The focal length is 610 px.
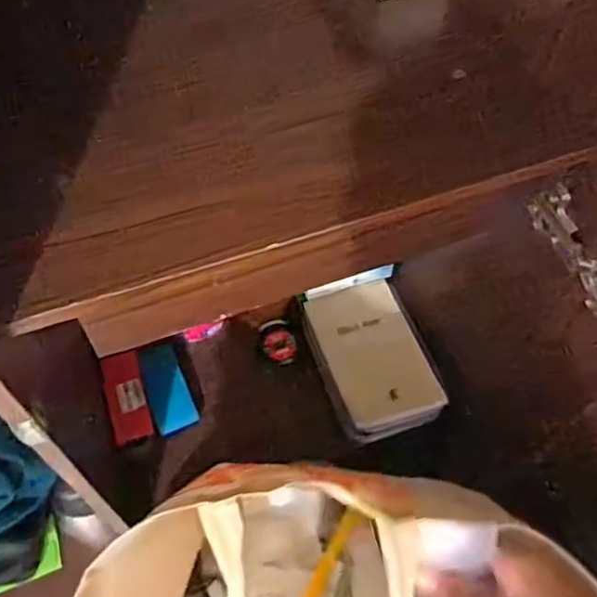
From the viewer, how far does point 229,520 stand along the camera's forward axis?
0.38m

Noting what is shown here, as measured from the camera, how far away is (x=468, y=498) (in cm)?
52.7

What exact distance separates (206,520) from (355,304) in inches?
16.11

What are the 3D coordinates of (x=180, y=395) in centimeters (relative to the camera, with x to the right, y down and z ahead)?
(-14.6, 11.3, 75.7)

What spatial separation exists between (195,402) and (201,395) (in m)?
0.01

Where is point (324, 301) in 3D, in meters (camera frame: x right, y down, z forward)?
(0.027, -0.001, 0.750)

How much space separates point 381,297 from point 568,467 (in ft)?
0.93

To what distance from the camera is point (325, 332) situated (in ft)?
2.43

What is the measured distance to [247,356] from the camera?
800mm

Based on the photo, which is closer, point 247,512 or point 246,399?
point 247,512

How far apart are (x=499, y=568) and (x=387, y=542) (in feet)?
0.24

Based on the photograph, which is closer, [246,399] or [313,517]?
[313,517]

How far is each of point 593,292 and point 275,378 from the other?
435 mm

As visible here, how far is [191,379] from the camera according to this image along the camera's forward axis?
77.5cm

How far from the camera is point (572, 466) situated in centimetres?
52.3

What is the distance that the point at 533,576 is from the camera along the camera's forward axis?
40.7cm

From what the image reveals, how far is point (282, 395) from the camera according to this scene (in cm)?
78.6

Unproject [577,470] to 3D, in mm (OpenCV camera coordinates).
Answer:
(209, 125, 520)

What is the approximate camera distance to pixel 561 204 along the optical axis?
1.435 ft

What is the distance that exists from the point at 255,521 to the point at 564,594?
272 mm
